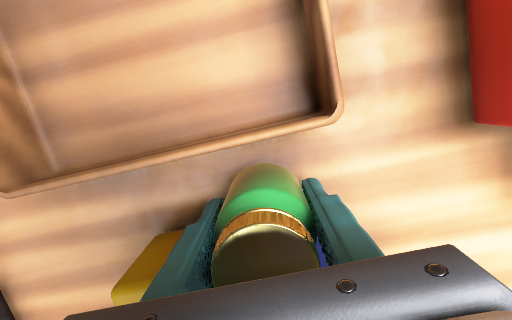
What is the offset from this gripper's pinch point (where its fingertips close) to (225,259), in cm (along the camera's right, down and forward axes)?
(-1.9, 1.1, -7.3)

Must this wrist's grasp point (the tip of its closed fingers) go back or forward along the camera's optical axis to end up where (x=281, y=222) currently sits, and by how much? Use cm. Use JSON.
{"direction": "back", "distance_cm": 7.5}

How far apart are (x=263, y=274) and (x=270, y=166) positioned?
0.082 m

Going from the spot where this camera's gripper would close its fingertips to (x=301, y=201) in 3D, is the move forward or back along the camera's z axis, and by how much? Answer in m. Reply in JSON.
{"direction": "back", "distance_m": 0.047}

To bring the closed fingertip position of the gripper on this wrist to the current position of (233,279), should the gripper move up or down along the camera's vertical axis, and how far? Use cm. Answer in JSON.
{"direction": "down", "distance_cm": 2.1}

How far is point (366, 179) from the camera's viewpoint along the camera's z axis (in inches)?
7.92

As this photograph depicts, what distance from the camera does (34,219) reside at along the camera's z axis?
8.64 inches

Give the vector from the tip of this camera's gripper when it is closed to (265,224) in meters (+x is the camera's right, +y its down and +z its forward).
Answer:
(-0.003, -0.005, -0.077)

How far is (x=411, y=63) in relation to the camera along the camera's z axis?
181mm

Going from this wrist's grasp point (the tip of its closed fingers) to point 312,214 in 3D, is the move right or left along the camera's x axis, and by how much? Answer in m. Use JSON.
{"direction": "right", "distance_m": 0.024}

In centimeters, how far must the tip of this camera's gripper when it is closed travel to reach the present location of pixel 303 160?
4.6

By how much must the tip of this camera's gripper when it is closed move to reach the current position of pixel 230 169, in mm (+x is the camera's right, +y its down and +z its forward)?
(-26, -24, 20)

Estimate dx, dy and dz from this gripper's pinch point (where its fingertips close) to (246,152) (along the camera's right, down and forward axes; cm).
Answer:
(-1.4, -3.7, 1.7)

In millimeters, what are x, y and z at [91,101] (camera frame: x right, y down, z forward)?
(-121, -43, 190)

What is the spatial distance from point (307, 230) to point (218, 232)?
0.151 feet

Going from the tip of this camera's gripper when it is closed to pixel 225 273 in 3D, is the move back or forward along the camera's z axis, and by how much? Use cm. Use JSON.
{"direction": "back", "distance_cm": 7.1}

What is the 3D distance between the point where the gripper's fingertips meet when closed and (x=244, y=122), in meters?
0.061

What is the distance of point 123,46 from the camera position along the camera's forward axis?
18.1cm

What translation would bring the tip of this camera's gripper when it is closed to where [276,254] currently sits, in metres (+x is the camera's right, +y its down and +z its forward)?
(0.002, 0.008, -0.074)

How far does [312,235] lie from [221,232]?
46mm
